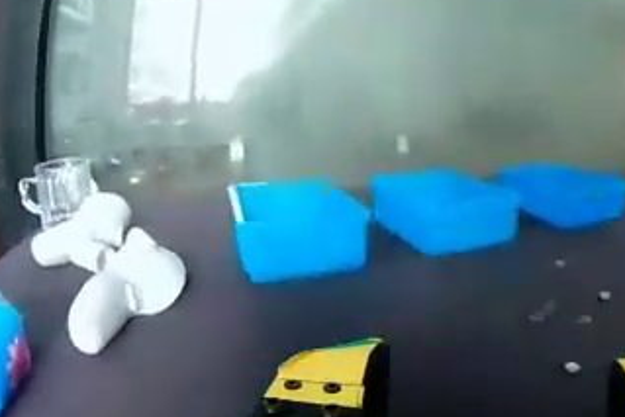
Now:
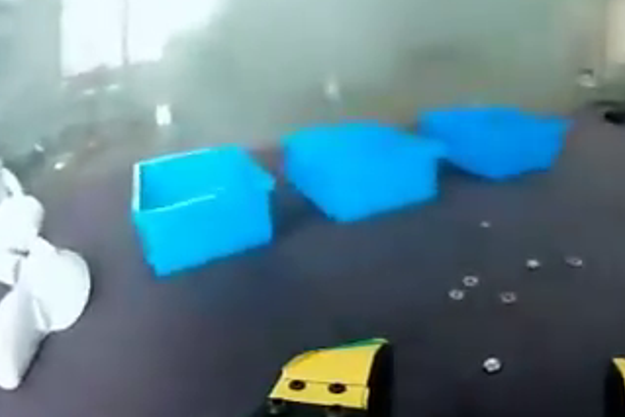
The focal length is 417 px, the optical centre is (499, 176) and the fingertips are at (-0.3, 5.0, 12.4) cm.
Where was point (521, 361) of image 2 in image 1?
[595, 369]
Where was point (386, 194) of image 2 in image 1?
[471, 234]
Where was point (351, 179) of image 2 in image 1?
[437, 218]
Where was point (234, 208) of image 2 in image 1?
[329, 232]
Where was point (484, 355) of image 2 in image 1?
[565, 361]
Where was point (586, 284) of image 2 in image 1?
out of view
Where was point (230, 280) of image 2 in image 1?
[322, 294]
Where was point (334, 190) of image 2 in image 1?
[420, 227]
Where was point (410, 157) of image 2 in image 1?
[492, 202]
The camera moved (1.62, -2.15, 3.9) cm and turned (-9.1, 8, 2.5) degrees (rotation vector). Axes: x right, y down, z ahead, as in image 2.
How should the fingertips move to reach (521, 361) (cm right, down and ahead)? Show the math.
Match in image 1: (595, 369)
Lens distortion: too large to triangulate
Estimated depth ≈ 20.2 cm
Right of the camera ≈ 1.1 cm
Down from the camera ≈ 9.7 cm
Offset = (right, down, depth) - fingertips = (1.1, 9.7, 20.2) - (-0.3, 5.0, 12.4) = (1.4, 4.7, 7.8) cm
Between the fingers? no
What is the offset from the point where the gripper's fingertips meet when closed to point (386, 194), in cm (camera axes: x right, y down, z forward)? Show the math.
Match in image 1: (471, 234)
Lens distortion: too large to triangulate
Estimated depth ≈ 36.4 cm
Right of the camera ≈ -10.1 cm
Down from the camera ≈ 1.7 cm
Offset = (right, down, depth) - fingertips = (-10.1, 1.7, 36.4) - (-0.3, 5.0, 12.4) = (-9.8, -3.3, 24.0) cm
Between the fingers? no
